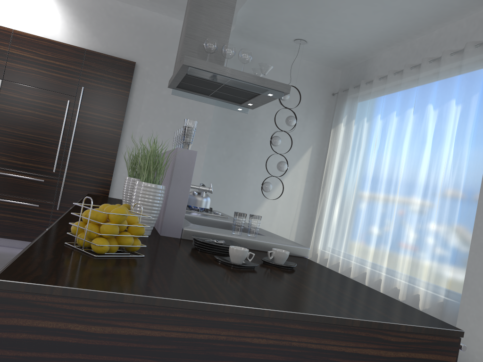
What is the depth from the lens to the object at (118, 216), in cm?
137.4
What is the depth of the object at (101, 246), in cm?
133.4
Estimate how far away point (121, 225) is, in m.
1.385
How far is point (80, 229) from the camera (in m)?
1.385
